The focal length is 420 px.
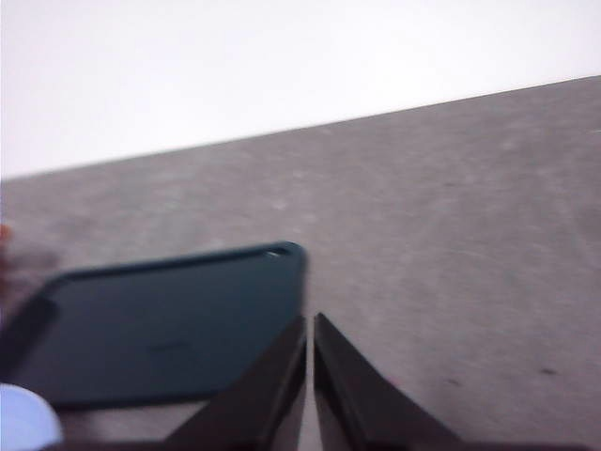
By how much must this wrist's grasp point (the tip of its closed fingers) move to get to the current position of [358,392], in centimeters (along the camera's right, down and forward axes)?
(0.8, 0.1, -4.5)

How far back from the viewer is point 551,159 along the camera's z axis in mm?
452

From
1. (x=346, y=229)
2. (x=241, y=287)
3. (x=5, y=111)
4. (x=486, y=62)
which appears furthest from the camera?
(x=5, y=111)

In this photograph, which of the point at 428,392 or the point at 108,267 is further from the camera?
the point at 108,267

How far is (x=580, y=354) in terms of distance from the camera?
9.65 inches

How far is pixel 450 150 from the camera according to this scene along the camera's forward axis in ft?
1.713

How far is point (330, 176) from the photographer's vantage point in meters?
0.528

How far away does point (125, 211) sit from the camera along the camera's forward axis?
22.09 inches

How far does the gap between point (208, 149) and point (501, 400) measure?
1.964 feet

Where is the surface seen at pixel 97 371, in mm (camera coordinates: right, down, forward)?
(-154, 108, 311)

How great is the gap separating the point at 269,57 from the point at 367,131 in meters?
0.189

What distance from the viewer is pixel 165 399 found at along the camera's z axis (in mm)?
274

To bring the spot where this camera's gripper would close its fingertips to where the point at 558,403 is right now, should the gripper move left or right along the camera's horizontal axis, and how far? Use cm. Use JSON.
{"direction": "right", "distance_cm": 13.0}

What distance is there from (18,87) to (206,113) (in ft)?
1.034

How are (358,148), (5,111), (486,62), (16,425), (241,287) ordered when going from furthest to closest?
(5,111) → (486,62) → (358,148) → (241,287) → (16,425)

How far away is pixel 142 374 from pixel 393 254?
8.51 inches

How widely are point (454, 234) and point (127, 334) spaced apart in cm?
28.5

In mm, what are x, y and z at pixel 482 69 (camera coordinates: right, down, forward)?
(263, -235, 644)

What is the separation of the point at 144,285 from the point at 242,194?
182 mm

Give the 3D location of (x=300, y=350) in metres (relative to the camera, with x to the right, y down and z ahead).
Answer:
(-0.002, 0.029, 0.098)

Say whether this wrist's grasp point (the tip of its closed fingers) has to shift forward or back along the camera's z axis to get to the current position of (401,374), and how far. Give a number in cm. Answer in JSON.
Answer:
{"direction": "forward", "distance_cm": 13.5}

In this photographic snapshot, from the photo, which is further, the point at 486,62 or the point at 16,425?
the point at 486,62

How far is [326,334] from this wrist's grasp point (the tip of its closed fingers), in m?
0.019

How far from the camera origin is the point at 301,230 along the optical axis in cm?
42.9

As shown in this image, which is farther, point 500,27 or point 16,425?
point 500,27

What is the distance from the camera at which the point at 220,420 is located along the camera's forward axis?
71mm

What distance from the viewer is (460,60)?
25.18 inches
